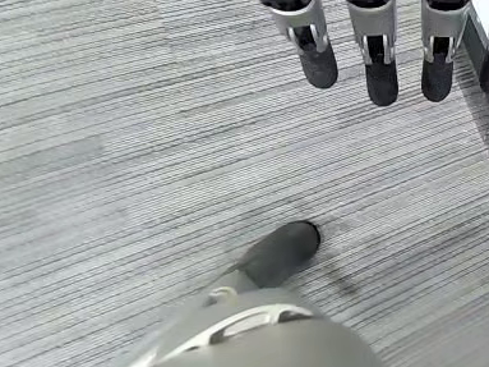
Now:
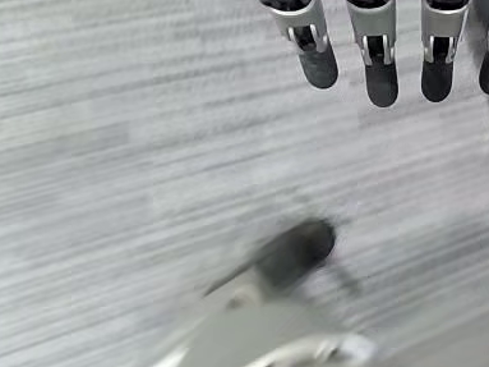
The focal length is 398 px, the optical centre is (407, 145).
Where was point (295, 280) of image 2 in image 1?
[282, 281]
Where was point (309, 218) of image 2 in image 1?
[293, 219]
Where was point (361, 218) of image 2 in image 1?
[346, 215]
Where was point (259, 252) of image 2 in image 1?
[244, 256]
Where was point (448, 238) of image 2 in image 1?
[433, 230]
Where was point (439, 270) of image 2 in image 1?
[426, 262]
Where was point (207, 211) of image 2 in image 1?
[188, 219]
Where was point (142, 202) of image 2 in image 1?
[120, 215]
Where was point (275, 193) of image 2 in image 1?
[256, 197]
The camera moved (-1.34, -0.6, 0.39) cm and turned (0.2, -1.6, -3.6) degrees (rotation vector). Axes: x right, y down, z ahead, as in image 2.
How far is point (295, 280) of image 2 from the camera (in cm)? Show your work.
In image 1: (282, 281)
Lens distortion: small
Corrected for the turn = (282, 281) rotated by (-0.2, 1.6, 3.6) degrees = (286, 274)
Disparity in x = 286 − 295 = -9 px, too small to triangulate
Estimated depth ≈ 51.3 cm
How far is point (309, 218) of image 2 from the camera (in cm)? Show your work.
In image 1: (293, 219)
Lens distortion: small
Corrected for the turn = (293, 219) rotated by (-0.2, 1.6, 3.6) degrees = (300, 213)
Disparity in x = 300 − 309 = -9 px, too small to triangulate
Estimated depth ≈ 53.1 cm
